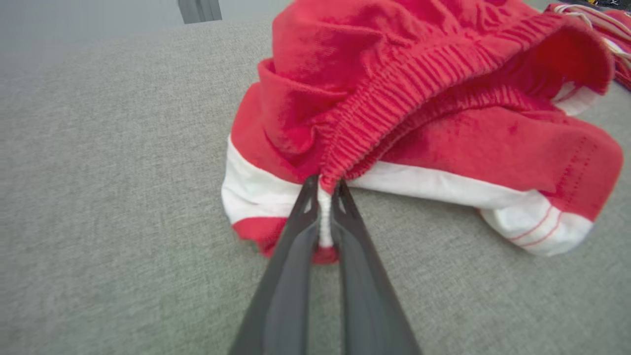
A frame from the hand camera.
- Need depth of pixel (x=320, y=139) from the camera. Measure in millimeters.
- approximately 97 mm
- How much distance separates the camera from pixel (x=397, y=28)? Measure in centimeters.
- approximately 9.5 cm
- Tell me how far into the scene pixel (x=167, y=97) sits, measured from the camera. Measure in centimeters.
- approximately 15.0 cm
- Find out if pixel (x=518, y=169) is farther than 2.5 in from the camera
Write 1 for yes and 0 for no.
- 1
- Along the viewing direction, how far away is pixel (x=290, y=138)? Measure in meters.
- approximately 0.093 m
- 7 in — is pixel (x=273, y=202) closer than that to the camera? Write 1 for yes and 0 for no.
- 1
